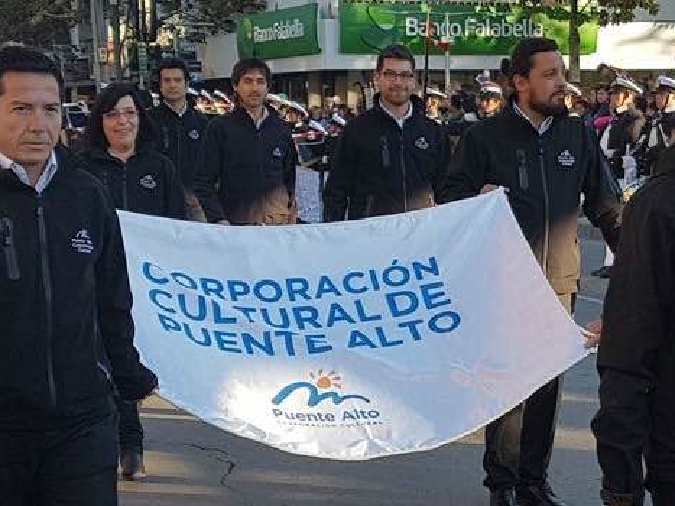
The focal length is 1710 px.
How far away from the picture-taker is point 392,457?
8.12m

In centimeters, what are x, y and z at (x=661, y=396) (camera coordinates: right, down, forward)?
(67, 30, 355)

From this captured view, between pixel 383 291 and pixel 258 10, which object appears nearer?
pixel 383 291

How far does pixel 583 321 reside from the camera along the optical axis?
1301 centimetres

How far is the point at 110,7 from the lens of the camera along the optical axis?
46.2 m

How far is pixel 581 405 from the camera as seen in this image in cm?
947

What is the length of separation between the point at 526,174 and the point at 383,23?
37.7 meters

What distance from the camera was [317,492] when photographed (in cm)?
745

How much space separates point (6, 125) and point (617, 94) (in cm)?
1670

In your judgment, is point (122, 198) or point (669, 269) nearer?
point (669, 269)

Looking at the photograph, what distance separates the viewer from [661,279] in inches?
138

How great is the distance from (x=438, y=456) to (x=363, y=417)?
5.45ft

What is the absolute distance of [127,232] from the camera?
282 inches

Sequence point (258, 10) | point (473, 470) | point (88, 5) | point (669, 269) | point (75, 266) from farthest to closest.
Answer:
point (88, 5), point (258, 10), point (473, 470), point (75, 266), point (669, 269)

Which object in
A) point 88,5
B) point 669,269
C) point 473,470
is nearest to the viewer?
point 669,269

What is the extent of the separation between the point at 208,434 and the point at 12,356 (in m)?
4.54

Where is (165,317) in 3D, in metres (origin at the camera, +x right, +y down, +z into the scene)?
(-0.69, 0.26, 6.90)

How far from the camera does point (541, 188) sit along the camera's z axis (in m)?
6.95

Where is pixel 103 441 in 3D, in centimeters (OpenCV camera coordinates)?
(-62, 50, 457)

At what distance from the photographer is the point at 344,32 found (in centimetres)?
4430

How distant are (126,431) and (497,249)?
2.06 m

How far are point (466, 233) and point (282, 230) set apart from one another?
79 cm

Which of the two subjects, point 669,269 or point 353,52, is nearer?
point 669,269
